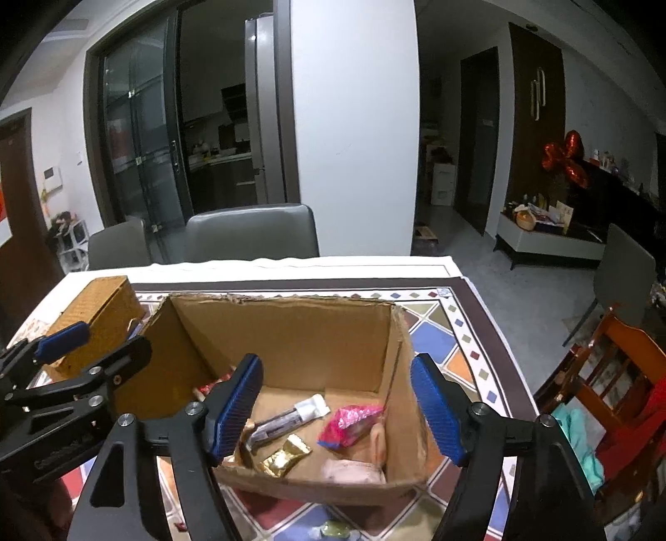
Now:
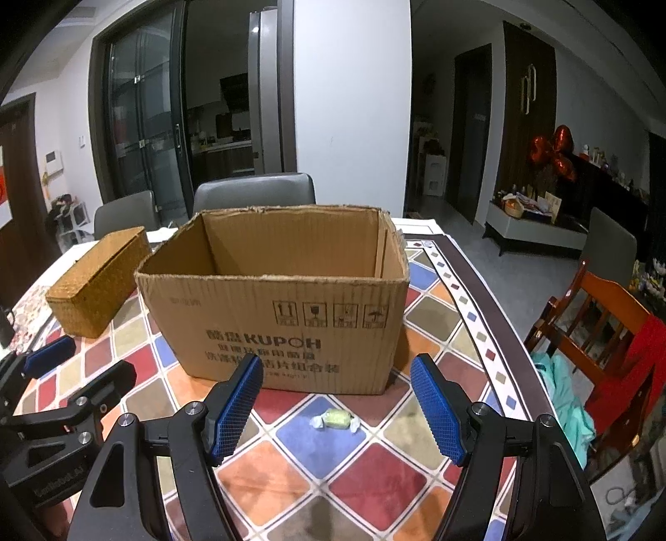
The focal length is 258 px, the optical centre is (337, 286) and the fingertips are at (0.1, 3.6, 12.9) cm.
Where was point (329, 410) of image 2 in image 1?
[329, 523]
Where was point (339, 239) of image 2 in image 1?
[339, 333]
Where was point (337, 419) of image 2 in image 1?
[337, 531]
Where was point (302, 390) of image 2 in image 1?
[299, 497]
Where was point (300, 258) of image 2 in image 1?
[293, 349]
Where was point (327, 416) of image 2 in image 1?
[326, 528]
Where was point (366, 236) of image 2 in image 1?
[373, 333]
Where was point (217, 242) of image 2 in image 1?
[192, 328]
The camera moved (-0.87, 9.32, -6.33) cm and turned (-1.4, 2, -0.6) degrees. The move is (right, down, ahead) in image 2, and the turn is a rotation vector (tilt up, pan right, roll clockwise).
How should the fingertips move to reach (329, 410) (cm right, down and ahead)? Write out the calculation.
Same point in image 1: (329, 523)
Lens distortion: too large to triangulate
Depth by eye ≈ 22.8 cm
Right of the camera ≈ -0.7 cm
Down from the camera ≈ 12.0 cm
From the fingertips = (right, down, depth) − fingertips = (-0.7, 12.0, 22.8) − (0.1, 3.6, 12.9) = (-0.8, 8.4, 9.9) cm
Is that point where the fingertips would close? no
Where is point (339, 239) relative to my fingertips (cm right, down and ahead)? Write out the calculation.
Same point in image 1: (339, 333)
Lens distortion: small
Corrected for the turn = (339, 333) rotated by (1.4, -2, 0.6) degrees = (330, 327)
Shift in y = 327 − 239 = 88 px
Pixels from centre = 327 − 286 = 41 px
Depth = (focal length × move down − pixels from centre × move ahead) / shift = (258 × 9.32 − 41 × (-6.33)) / 88 = (2404.56 − (-259.53)) / 88 = 2664.09 / 88 = 30.3 cm
Right of the camera ≈ 0.2 cm
Down from the camera ≈ -5.7 cm
From the fingertips = (right, down, depth) − fingertips = (0.2, -5.7, 30.3) − (0.1, 3.6, 12.9) = (0.1, -9.3, 17.4) cm
Is that point where the fingertips would close? no
